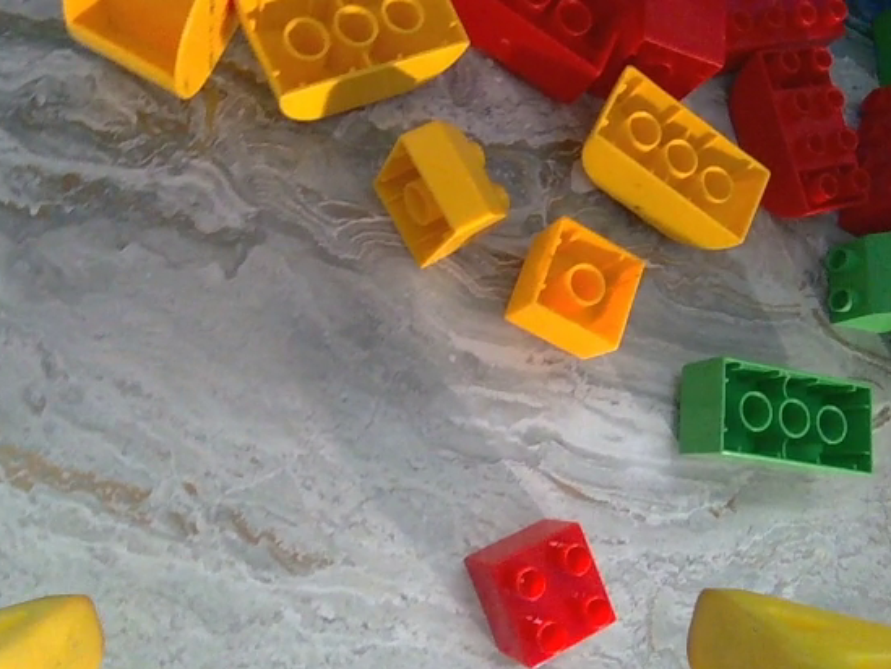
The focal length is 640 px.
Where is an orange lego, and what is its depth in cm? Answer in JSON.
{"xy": [578, 283], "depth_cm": 19.9}
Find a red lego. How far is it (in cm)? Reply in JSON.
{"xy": [534, 577], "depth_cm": 17.7}
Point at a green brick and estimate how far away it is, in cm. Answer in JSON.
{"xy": [744, 410], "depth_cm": 21.4}
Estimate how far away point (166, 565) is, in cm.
17.3
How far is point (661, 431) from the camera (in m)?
0.22
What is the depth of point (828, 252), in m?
0.25
